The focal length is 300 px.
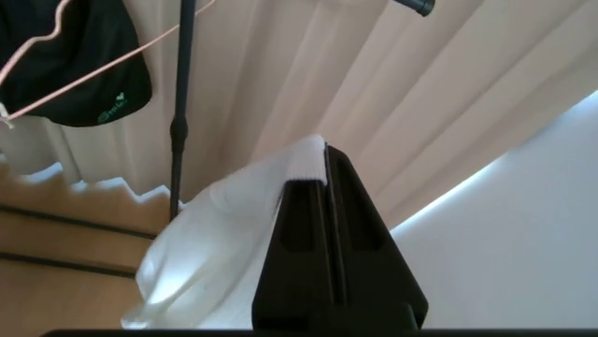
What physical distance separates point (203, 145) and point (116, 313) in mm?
684

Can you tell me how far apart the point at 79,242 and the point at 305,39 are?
1.145 meters

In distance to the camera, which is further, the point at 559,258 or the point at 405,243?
the point at 405,243

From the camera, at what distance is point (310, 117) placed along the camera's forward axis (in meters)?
0.994

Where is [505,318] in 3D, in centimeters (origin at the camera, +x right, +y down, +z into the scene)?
(63.1, 44.8, 90.3)

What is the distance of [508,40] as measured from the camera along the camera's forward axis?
2.405ft

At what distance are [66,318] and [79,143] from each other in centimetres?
61.1

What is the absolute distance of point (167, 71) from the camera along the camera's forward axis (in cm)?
89.8

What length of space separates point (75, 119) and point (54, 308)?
30.56 inches

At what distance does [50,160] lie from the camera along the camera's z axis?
4.047 ft

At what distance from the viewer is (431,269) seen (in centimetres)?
122.4

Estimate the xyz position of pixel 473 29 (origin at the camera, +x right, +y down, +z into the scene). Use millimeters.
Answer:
(423, -334, 718)

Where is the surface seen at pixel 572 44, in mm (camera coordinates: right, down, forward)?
(673, -305, 732)

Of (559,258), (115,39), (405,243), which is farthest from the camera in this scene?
(405,243)

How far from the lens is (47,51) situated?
0.563 m

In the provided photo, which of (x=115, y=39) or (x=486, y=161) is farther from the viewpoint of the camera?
(x=486, y=161)

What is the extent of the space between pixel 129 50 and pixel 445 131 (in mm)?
923

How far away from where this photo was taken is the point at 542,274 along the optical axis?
844 millimetres

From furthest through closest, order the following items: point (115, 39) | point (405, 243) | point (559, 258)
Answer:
point (405, 243), point (559, 258), point (115, 39)

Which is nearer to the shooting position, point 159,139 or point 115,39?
point 115,39

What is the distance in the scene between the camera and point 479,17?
0.697 m

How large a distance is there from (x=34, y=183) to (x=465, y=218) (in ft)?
5.651

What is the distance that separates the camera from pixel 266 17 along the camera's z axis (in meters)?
0.748
